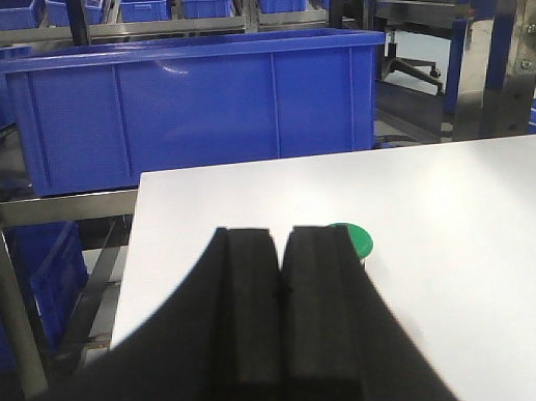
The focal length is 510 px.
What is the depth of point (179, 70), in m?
0.61
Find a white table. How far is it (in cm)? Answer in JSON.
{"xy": [479, 237], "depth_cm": 44.7}
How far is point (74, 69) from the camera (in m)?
0.60
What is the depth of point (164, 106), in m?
0.62
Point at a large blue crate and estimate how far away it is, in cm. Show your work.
Location: (189, 108)
Edge pixels: (18, 126), (375, 90)
Apparent size = sqrt((375 - 18)**2 + (126 - 90)**2) = 359 px
Physical size ~ 44.2 cm
Distance = focal length * physical size / apparent size = 510 * 44.2 / 359 = 62.8 cm
